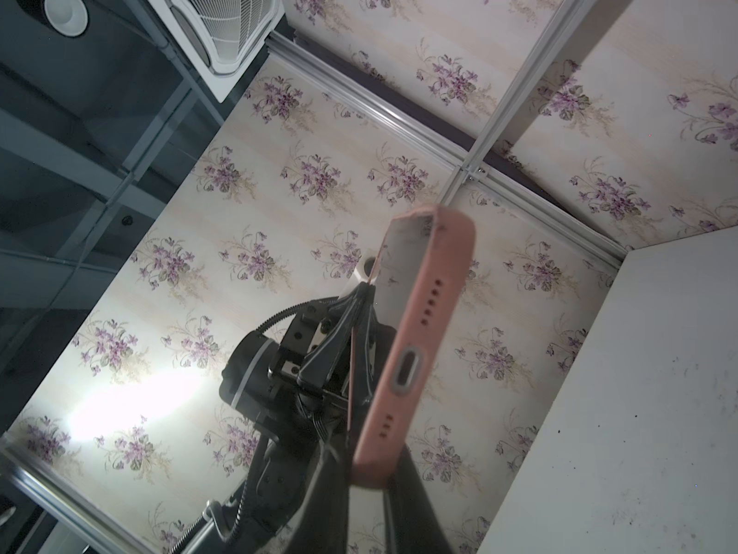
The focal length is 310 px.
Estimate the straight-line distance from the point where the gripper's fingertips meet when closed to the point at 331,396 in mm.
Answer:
151

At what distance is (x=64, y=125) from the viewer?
219.6cm

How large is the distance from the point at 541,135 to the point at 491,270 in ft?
0.909

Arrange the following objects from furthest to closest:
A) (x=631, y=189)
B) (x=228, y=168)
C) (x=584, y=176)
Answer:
(x=228, y=168), (x=584, y=176), (x=631, y=189)

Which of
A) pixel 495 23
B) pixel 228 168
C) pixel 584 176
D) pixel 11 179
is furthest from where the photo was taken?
pixel 11 179

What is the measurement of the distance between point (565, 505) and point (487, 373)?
252mm

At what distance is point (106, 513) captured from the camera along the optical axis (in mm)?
641

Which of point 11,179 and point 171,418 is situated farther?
point 11,179

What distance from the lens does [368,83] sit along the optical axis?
760 millimetres

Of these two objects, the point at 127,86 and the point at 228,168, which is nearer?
the point at 228,168

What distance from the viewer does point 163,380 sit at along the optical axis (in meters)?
0.681

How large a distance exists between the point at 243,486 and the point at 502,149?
76.1 centimetres

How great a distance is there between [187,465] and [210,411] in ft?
0.359

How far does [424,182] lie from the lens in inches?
29.23

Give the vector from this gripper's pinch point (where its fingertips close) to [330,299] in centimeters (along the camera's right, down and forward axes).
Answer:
(-3.4, -3.0, 19.7)

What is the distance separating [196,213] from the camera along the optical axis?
728 millimetres

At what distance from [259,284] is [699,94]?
781 mm

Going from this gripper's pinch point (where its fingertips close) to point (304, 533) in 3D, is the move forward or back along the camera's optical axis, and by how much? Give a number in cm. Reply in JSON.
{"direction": "back", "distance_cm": 3.5}

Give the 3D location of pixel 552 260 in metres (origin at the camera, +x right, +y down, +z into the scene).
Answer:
(0.423, -0.037, 0.724)

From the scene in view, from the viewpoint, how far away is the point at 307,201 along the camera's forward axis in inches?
29.01

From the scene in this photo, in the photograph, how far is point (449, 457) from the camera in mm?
672

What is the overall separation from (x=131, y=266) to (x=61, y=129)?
242.6 cm

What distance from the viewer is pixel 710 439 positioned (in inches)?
14.09

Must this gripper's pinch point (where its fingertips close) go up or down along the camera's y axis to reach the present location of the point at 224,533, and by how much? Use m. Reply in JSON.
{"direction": "down", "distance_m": 0.179}

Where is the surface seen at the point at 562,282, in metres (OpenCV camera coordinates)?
(0.442, 0.012, 0.718)

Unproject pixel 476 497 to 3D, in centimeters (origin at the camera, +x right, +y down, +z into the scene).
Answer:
(22.5, 43.3, 66.0)
